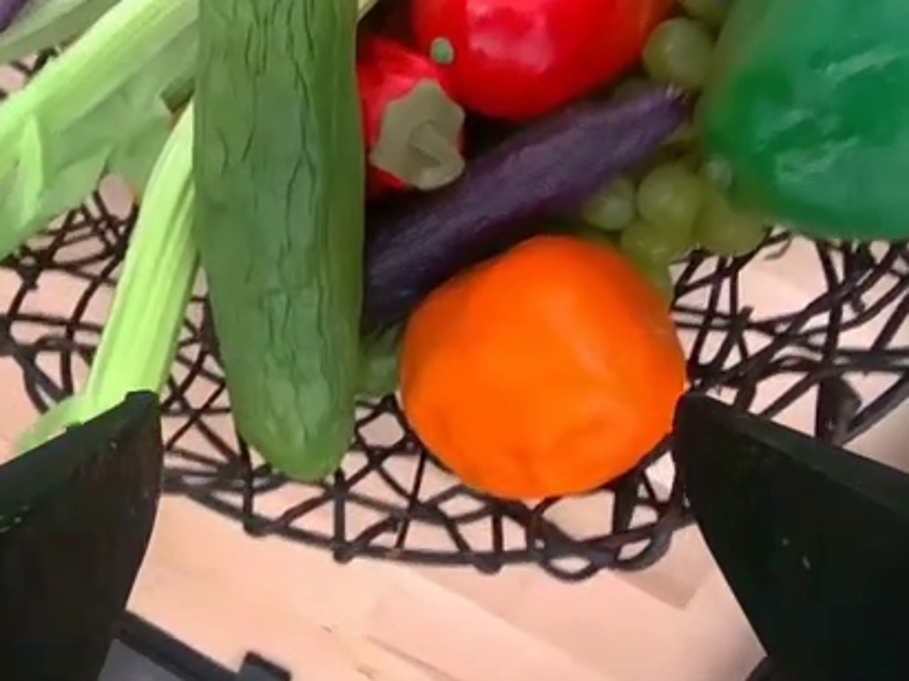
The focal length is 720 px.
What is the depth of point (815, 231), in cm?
13.8
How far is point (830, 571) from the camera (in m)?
0.077
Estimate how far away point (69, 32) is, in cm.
19.2
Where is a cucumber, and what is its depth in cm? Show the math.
Pixel: (279, 184)
Endpoints: (195, 189), (363, 189)
Apparent size = 363 − 195 = 168 px
Real size ≈ 4.0 cm
Depth = focal length × real size / apparent size = 720 × 4.0 / 168 = 17.1 cm
